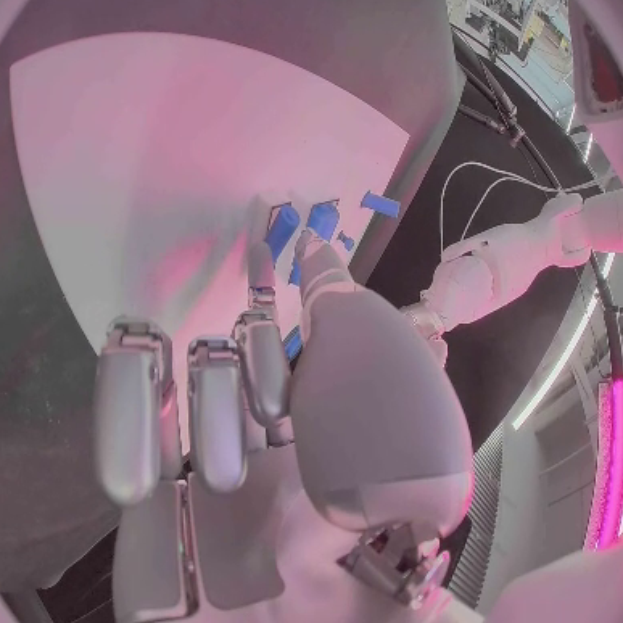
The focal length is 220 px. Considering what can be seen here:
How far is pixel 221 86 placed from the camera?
6.8cm

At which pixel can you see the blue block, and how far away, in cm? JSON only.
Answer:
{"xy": [282, 229], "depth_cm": 13.2}

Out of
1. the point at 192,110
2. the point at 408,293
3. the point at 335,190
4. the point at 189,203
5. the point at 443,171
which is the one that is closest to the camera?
the point at 192,110

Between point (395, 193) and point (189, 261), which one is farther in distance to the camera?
point (395, 193)

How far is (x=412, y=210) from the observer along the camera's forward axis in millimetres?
694

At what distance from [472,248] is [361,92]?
308 millimetres

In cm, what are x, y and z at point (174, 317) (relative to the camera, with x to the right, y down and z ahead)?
(-8.7, 0.3, 12.3)

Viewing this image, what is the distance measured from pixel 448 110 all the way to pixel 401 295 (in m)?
0.539

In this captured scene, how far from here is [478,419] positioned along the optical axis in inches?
35.35

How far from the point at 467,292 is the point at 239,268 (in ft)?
1.127

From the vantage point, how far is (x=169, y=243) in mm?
92

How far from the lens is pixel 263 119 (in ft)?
0.310

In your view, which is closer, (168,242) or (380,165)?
(168,242)

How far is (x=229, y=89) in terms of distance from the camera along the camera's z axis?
0.234 feet

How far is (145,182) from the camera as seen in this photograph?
0.217 ft

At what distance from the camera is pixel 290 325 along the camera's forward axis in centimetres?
34.4

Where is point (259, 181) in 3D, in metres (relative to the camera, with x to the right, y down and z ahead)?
(-0.030, -0.062, 0.119)

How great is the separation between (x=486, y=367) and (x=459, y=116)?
851mm
